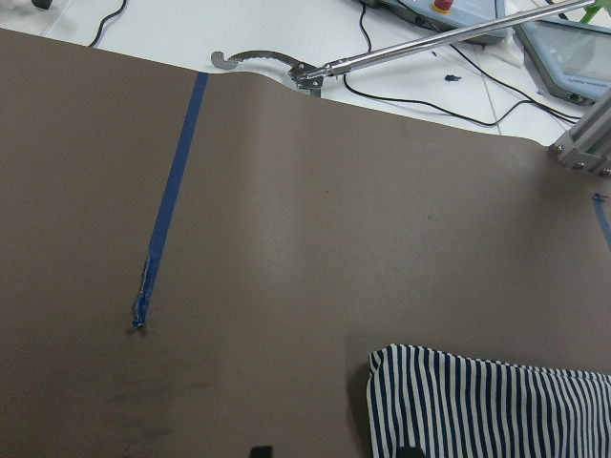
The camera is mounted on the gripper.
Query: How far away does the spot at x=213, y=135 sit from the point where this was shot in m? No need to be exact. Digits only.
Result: 0.37
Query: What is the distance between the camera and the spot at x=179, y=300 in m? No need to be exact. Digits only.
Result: 0.29
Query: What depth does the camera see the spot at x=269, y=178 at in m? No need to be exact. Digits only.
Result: 0.36
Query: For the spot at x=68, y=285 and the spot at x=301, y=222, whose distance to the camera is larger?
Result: spot at x=301, y=222
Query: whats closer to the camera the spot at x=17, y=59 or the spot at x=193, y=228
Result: spot at x=193, y=228
